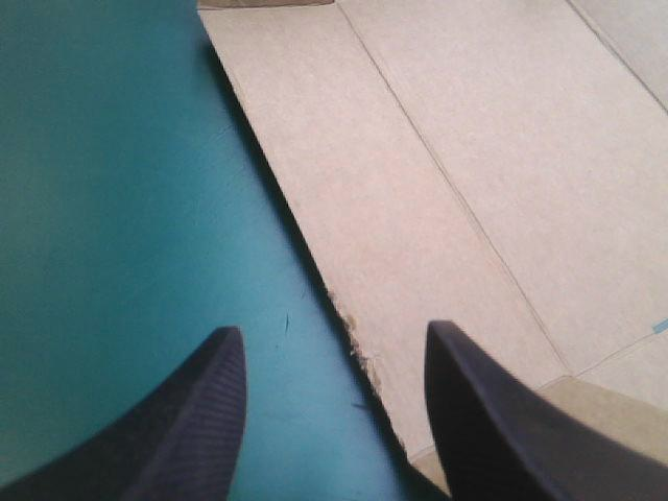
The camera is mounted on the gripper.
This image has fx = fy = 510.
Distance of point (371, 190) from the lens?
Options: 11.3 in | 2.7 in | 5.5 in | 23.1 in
11.3 in
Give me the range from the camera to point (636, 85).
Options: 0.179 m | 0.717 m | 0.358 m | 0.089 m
0.358 m
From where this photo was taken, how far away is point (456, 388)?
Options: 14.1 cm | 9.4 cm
9.4 cm
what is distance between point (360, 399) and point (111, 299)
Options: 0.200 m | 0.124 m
0.124 m
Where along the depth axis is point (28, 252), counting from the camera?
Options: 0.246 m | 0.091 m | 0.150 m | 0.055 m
0.246 m
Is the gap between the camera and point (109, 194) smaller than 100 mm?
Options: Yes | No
No
